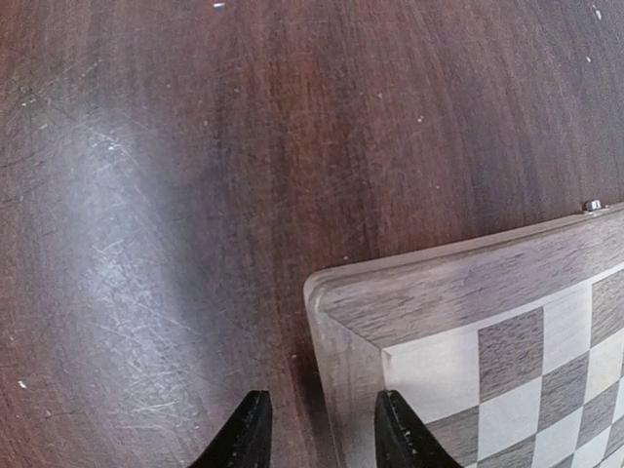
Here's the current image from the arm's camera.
Question: gripper to the board located at (487, 323) move?? left right up down fwd back
[m] Tell me briefly.
Answer: 0.054 meters right, 0.021 meters up and 0.014 meters forward, relative to the hand.

